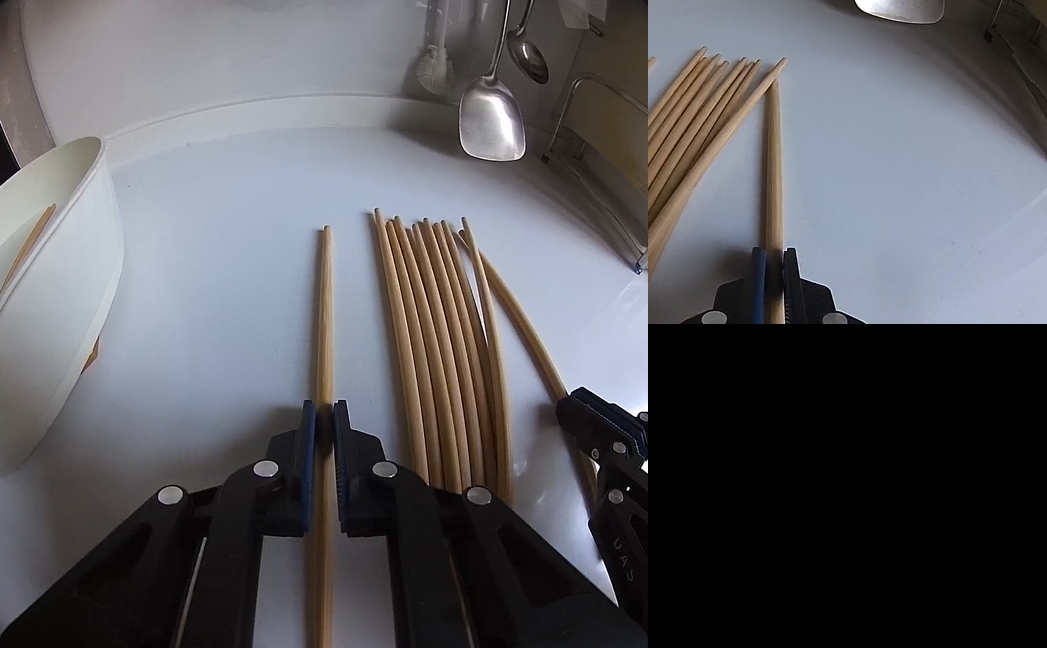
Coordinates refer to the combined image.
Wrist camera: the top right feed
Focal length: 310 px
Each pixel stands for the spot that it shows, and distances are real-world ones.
(1) How far is it from the spot at (774,282) over to the spot at (720,108)? Use a full sentence.
Solution: The estimated distance from the spot at (720,108) to the spot at (774,282) is 105 mm.
(2) Could you check if the spot at (926,192) is closer to the camera than 80 mm?
Solution: no
(3) Quick one: depth of the spot at (774,282)? Use a full sentence.
Solution: The depth at the spot at (774,282) is 113 mm.
(4) Which one is closer to the lens, the spot at (707,10) or the spot at (818,115), in this image? Use a full sentence.
Solution: Depth-wise, of the spot at (707,10) and the spot at (818,115), the nearer is the spot at (818,115).
(5) Distance of the spot at (869,150) from the lens? Use a full sentence.
Solution: In camera coordinates, the spot at (869,150) has a depth of 176 mm.
